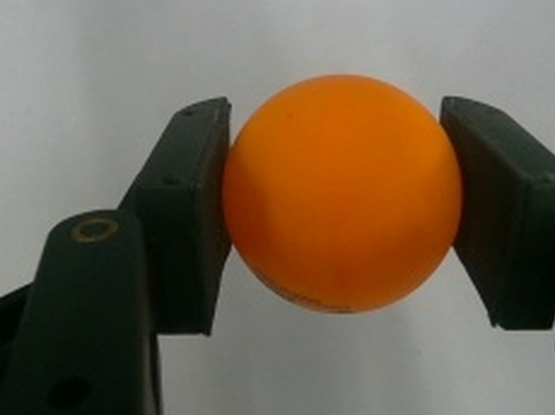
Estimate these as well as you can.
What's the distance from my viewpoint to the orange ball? 0.085 m
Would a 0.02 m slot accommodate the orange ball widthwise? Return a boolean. false
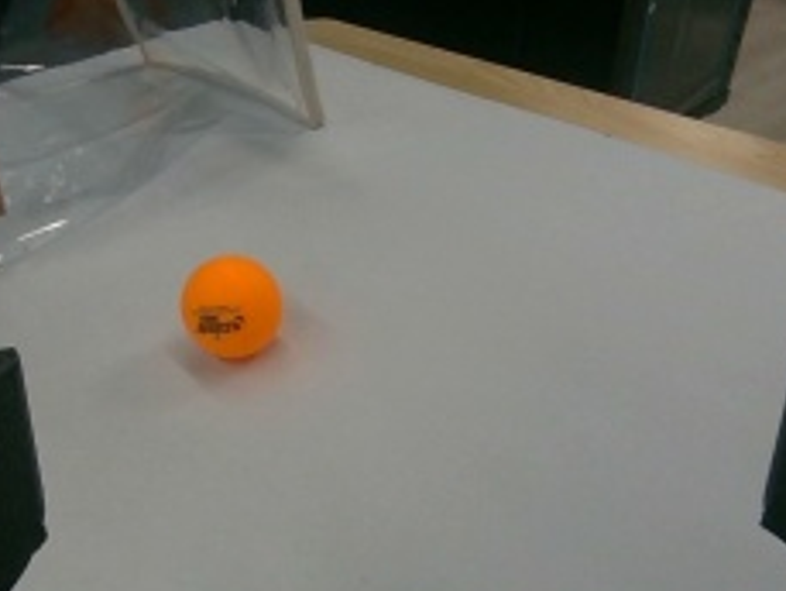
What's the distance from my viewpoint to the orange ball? 0.279 m
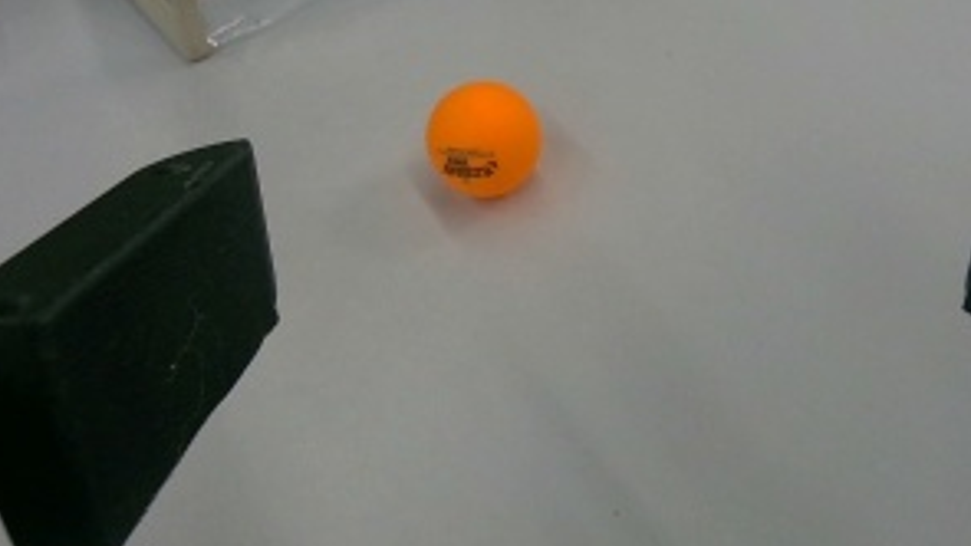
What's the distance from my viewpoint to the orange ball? 0.234 m
